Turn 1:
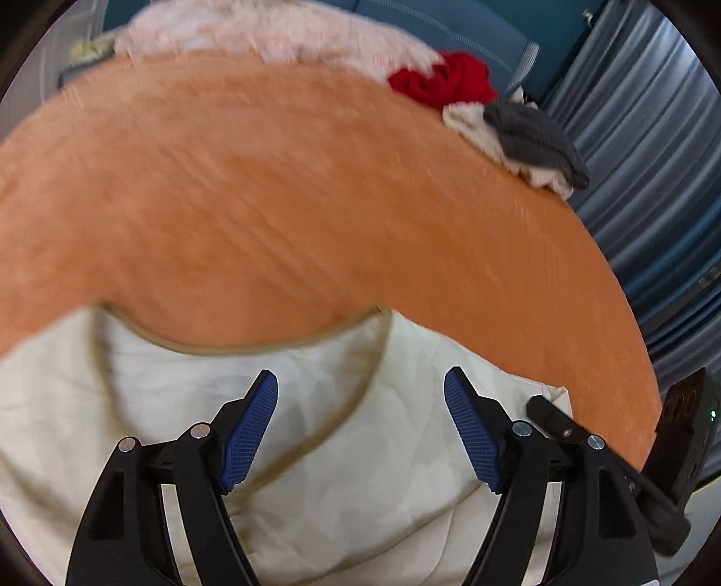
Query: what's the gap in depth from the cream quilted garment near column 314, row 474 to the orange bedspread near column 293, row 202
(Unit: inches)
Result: 4.4 inches.
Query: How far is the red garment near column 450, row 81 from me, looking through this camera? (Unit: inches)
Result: 25.5 inches.
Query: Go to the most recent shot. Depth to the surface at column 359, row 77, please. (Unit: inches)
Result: 24.3 inches.
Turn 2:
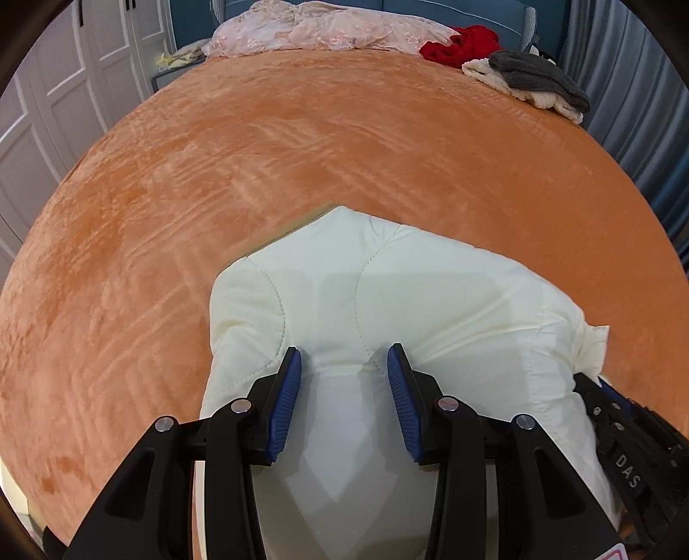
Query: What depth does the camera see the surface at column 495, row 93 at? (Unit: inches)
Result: 22.8 inches.
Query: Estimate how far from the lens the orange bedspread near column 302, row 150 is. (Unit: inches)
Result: 11.6 inches.
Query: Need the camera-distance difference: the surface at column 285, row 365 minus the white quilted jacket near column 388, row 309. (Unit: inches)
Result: -0.8 inches.
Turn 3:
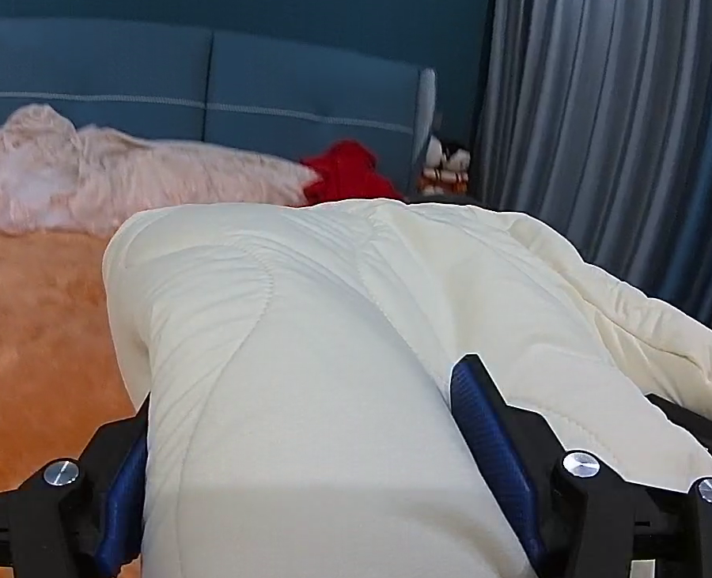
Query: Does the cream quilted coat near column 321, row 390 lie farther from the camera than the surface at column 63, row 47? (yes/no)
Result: No.
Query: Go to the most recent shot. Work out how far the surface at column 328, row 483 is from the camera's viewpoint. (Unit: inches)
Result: 3.1 inches.
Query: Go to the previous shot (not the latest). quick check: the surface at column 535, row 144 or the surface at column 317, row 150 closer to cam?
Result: The surface at column 317, row 150.
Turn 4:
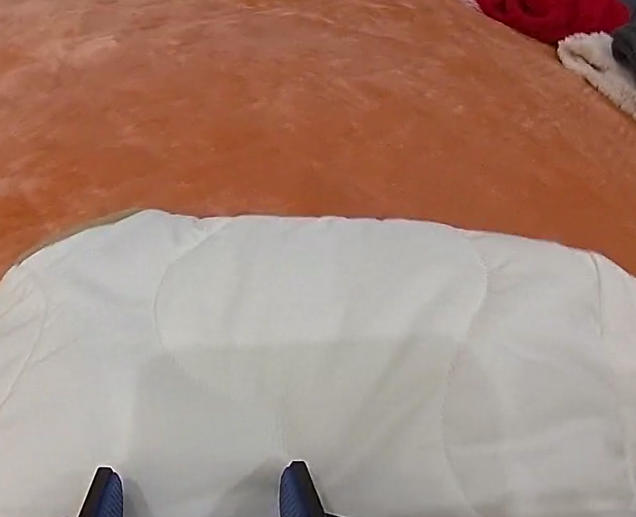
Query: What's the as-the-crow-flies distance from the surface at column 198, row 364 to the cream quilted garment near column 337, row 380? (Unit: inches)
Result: 1.5 inches.
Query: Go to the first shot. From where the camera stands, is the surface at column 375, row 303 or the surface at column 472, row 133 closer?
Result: The surface at column 375, row 303.
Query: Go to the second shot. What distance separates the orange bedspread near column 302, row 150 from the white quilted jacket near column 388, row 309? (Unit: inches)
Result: 10.2 inches.
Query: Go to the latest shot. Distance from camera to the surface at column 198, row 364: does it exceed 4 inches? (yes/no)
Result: Yes.
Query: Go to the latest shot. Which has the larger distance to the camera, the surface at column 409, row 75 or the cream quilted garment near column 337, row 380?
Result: The surface at column 409, row 75.
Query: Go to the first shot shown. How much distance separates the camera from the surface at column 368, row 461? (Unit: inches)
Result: 5.0 inches.
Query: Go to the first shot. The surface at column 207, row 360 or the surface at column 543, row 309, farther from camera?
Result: The surface at column 543, row 309.
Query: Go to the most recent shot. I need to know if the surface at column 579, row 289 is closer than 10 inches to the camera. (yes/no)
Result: Yes.
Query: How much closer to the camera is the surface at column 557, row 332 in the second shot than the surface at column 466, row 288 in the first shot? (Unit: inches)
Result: 5.9 inches.
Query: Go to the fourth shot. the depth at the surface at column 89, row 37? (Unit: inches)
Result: 18.7 inches.
